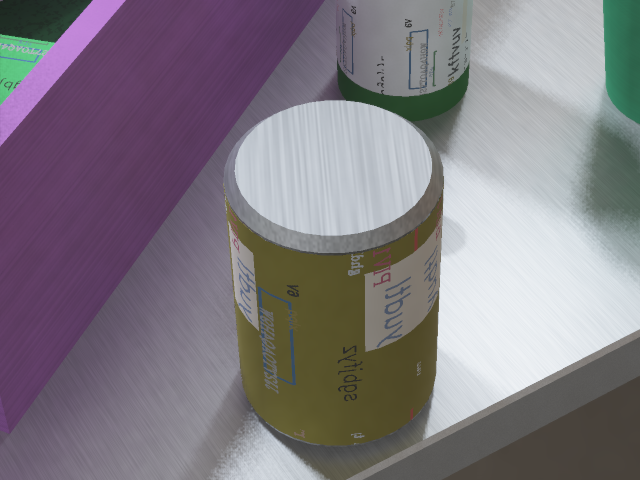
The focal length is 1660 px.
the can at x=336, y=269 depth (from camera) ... 537 mm
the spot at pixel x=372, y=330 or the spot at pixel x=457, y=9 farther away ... the spot at pixel x=457, y=9
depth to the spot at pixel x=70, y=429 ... 618 mm
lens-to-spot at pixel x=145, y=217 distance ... 675 mm
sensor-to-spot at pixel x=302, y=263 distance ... 537 mm
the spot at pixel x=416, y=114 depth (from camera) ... 731 mm
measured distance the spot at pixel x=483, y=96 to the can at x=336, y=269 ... 230 mm
